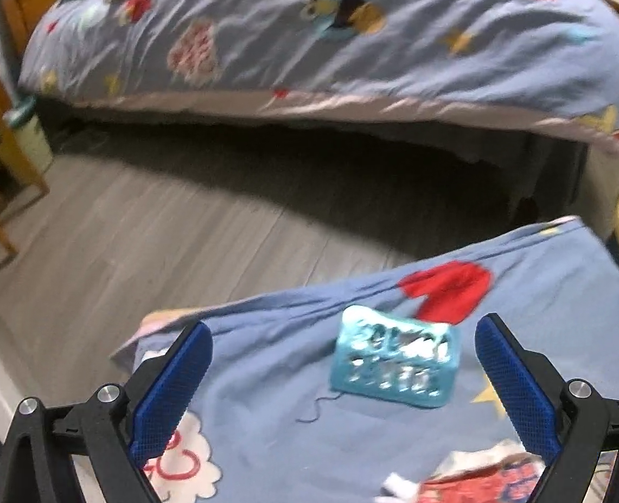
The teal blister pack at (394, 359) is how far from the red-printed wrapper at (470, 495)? about 12.3 cm
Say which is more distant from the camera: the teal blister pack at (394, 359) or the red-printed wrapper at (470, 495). the teal blister pack
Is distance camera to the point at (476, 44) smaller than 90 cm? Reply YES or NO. YES
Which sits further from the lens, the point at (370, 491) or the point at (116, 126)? the point at (116, 126)
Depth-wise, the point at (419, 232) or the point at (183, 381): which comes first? the point at (183, 381)
